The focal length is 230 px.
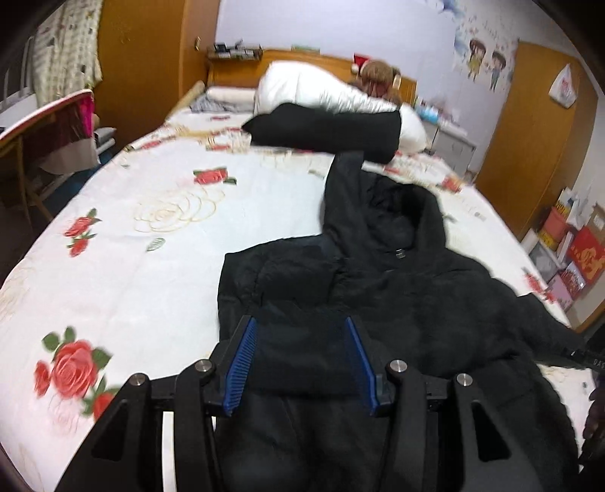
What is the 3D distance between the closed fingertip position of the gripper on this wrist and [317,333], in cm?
9.6

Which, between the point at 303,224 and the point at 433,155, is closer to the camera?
the point at 303,224

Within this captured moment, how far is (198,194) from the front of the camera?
0.45m

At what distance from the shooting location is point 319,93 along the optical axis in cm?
82.9

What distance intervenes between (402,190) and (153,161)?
691mm

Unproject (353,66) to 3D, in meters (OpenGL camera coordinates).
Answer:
(0.365, 1.287, -1.119)

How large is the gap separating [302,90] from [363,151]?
1.480 ft

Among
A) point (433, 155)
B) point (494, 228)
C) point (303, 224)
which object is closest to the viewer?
point (303, 224)

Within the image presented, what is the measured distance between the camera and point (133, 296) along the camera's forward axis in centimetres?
25.8

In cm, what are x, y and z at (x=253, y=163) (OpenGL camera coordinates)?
(-12.3, 26.3, -58.9)

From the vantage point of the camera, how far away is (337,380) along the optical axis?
0.19 m

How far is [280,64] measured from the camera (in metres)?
0.90

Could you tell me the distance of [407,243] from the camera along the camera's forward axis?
37.2cm

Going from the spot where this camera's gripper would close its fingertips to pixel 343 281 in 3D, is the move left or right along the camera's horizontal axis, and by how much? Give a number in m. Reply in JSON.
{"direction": "right", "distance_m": 0.047}

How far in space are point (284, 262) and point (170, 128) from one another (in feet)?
3.32

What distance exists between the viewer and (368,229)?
1.154 feet

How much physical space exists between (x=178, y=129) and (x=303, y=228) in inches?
33.35

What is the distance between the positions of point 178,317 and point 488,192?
8.051 feet

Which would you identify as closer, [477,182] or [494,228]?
[494,228]

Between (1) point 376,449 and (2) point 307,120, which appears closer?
(1) point 376,449

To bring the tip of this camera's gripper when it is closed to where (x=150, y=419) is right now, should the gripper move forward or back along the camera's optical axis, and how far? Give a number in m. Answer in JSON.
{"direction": "back", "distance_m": 0.080}

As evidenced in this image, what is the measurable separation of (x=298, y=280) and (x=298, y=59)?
1.60 metres

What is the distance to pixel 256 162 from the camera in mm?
599

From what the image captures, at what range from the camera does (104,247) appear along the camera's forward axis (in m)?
0.31

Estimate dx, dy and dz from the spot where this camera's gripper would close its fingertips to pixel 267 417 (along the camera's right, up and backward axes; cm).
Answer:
(-2.5, -9.3, -2.5)

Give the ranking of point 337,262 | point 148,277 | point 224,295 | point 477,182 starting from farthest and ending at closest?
point 477,182 → point 148,277 → point 337,262 → point 224,295

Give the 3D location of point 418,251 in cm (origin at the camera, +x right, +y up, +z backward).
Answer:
(19.8, 1.4, -34.9)
